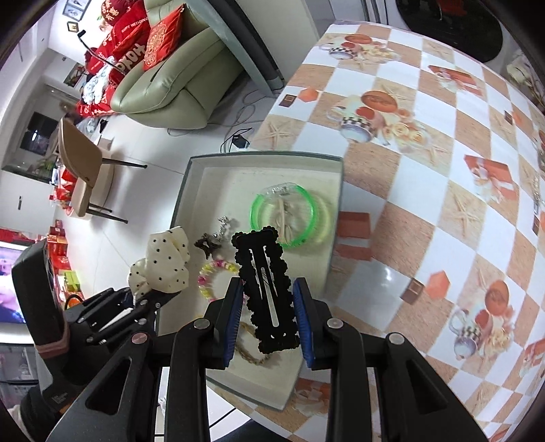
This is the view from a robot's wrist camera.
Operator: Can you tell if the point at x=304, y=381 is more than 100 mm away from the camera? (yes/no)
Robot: yes
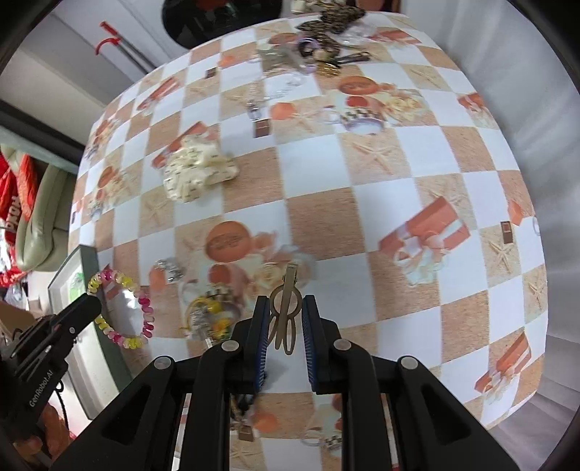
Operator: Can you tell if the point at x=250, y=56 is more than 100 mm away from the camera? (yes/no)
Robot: yes
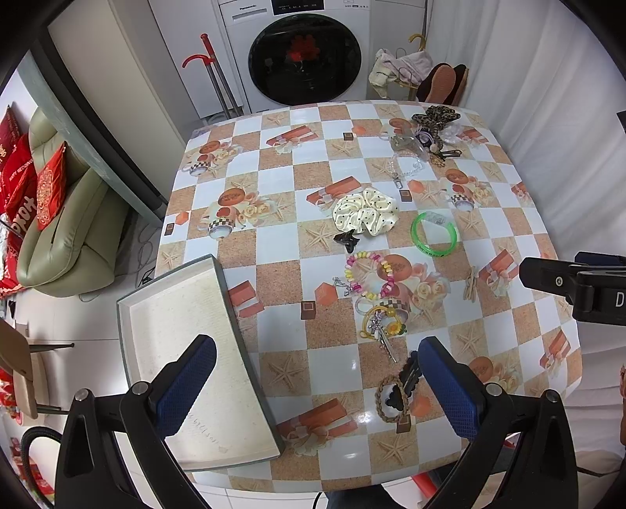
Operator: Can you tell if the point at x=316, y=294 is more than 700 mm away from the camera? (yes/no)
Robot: no
